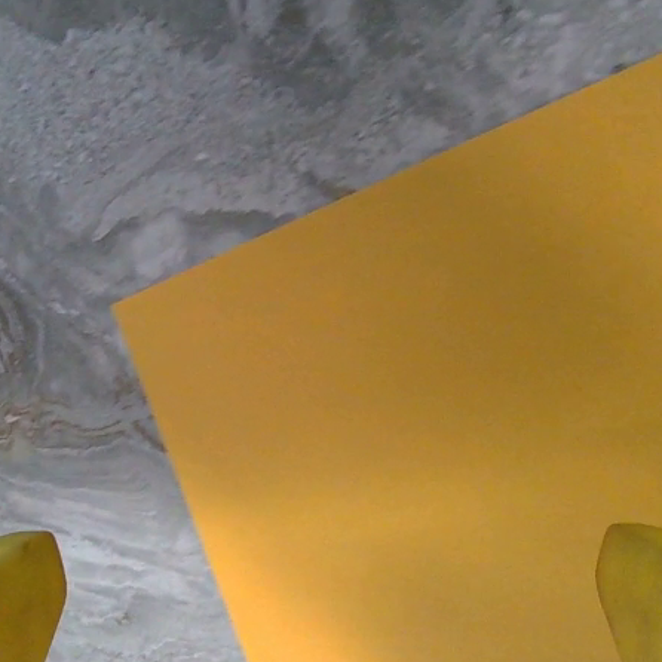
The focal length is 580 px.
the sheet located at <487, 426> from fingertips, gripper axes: right 3.4 cm, up 0.1 cm, forward 3.5 cm
